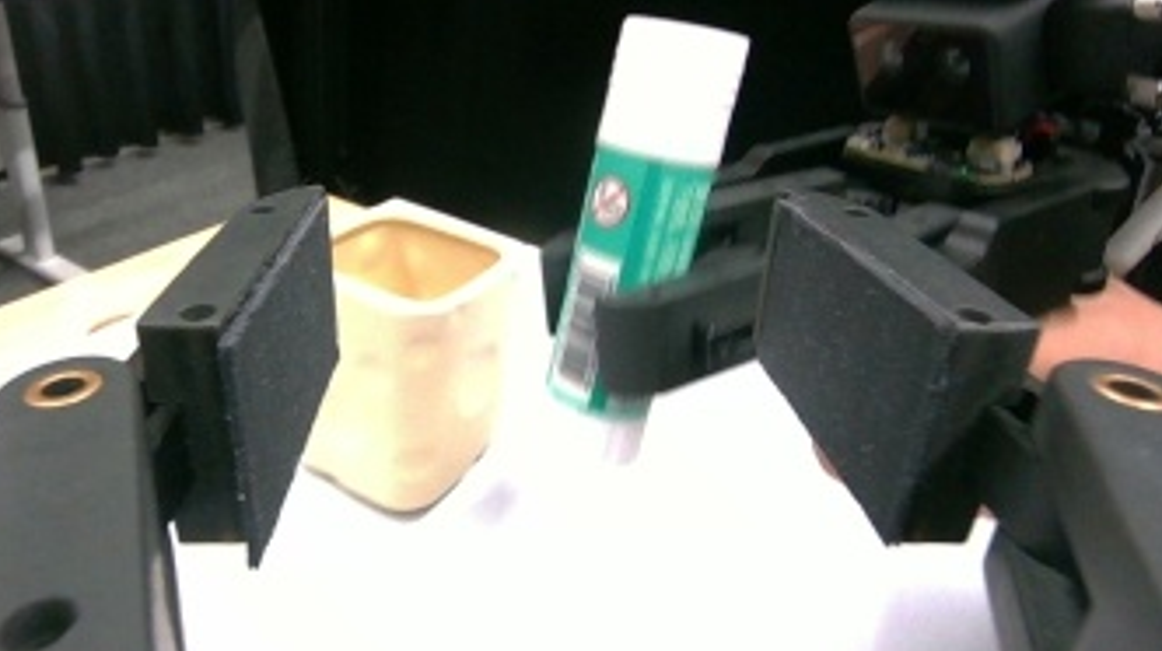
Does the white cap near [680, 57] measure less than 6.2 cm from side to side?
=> Yes.
